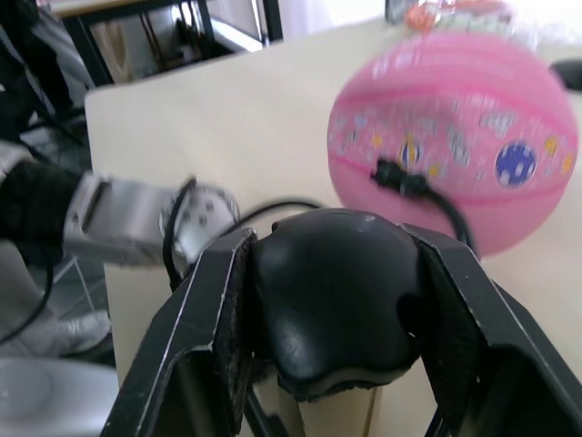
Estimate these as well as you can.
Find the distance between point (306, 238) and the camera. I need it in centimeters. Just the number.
7.7
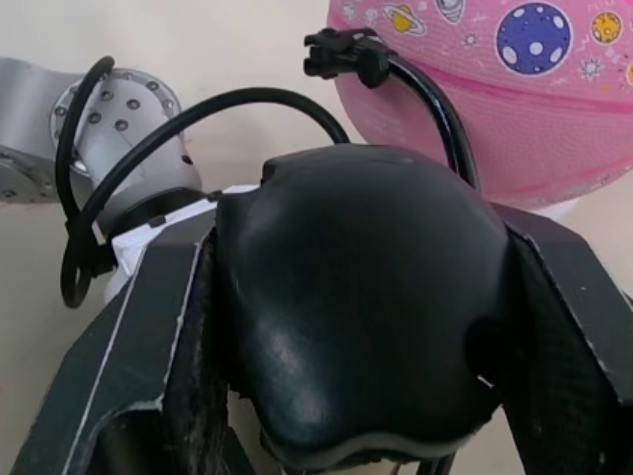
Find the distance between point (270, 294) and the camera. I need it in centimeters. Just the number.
7.1
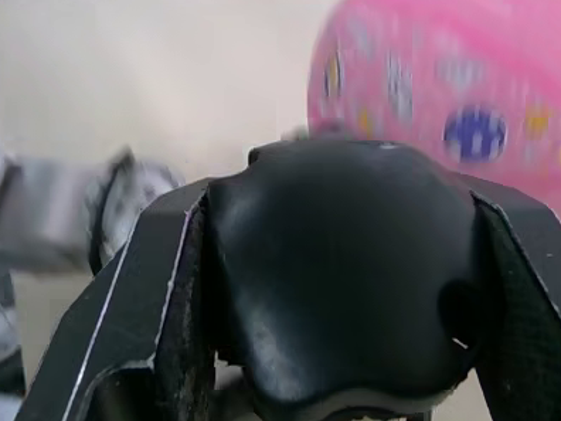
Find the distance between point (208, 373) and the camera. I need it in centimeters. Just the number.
7.8
